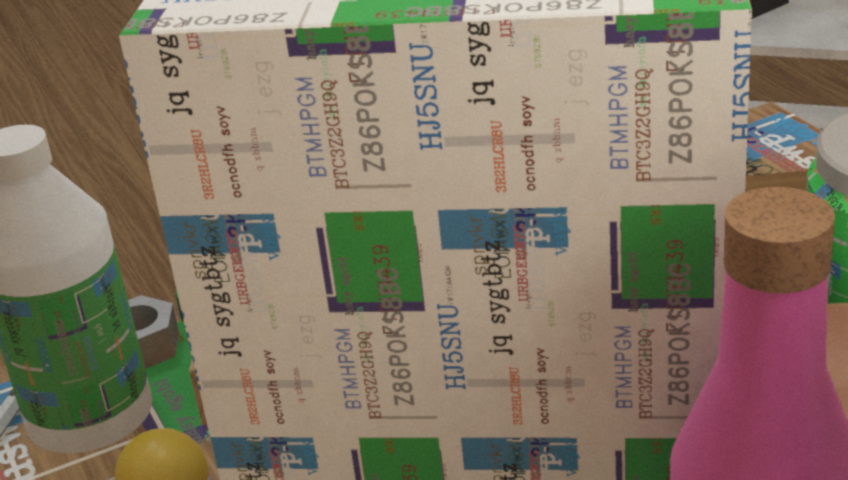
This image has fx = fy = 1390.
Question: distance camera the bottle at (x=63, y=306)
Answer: 64.9 centimetres

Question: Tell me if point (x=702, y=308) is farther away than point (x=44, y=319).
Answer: no

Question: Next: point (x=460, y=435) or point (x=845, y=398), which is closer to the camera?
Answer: point (x=460, y=435)

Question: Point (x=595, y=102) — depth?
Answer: 41.3 centimetres

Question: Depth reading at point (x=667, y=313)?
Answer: 45.1 centimetres

